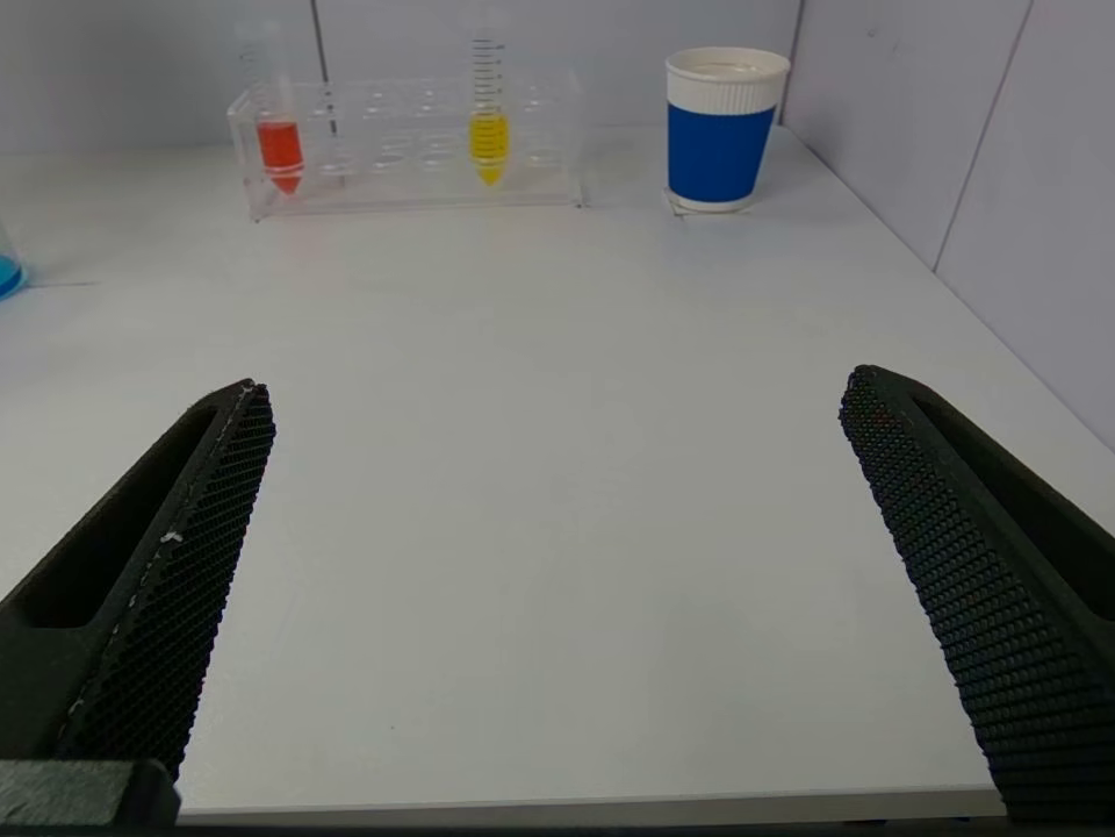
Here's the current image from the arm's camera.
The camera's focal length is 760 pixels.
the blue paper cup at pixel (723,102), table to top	9.1 centimetres
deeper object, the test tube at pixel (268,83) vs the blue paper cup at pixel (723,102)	the test tube
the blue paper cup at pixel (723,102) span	10.8 centimetres
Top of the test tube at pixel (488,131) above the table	8.4 centimetres
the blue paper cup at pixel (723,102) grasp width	6.3 centimetres
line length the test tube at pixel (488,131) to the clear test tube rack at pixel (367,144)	10.0 centimetres
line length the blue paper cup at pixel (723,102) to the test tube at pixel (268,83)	38.6 centimetres
